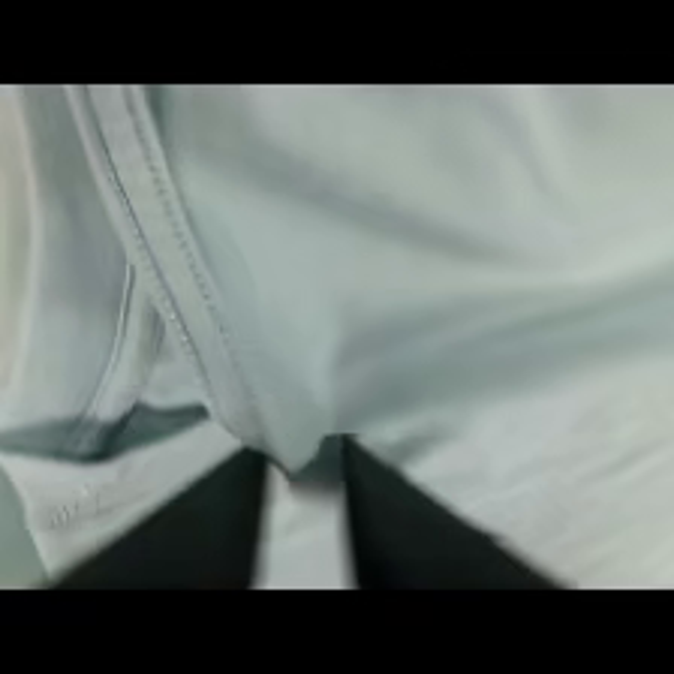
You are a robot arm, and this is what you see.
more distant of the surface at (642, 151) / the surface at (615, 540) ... the surface at (615, 540)
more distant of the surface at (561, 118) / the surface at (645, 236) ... the surface at (645, 236)
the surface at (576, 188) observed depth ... 7.5 inches
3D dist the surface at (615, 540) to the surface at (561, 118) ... 8.1 inches
